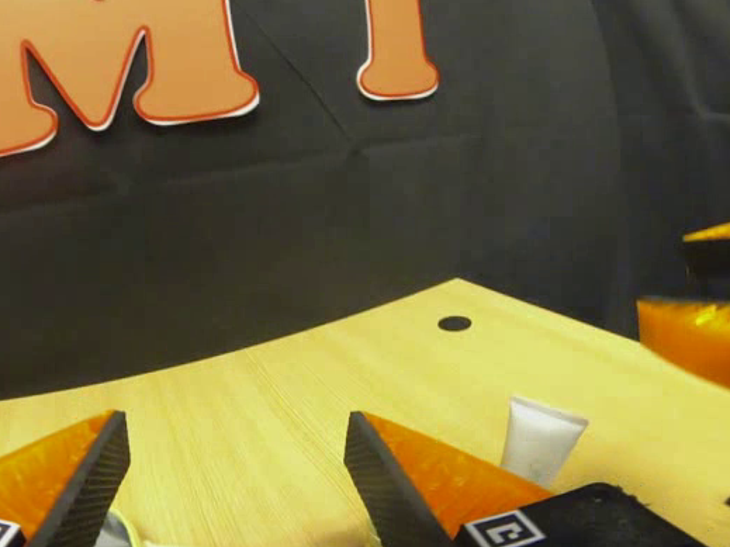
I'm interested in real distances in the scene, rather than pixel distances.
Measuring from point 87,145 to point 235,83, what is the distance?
216mm

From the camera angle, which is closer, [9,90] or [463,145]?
[9,90]

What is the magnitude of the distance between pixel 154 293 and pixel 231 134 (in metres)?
0.278

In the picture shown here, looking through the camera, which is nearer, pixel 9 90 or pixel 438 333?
pixel 9 90

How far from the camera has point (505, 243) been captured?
0.952m

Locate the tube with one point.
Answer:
(542,439)

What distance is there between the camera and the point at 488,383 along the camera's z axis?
23.00 inches

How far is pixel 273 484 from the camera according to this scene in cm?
43.5

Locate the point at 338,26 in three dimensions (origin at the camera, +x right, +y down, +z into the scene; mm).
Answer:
(-16, -416, 583)

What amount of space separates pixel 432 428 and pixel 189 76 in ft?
1.893

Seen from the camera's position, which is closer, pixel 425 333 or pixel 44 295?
pixel 44 295

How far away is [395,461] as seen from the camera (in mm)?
118

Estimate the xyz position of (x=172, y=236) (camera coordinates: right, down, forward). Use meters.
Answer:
(-0.259, -0.055, 0.565)

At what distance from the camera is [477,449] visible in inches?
18.39

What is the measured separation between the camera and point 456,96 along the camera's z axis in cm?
77.6

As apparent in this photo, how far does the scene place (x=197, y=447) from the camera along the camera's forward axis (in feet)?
1.603

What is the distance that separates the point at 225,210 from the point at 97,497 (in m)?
0.549

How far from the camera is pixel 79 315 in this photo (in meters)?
0.527
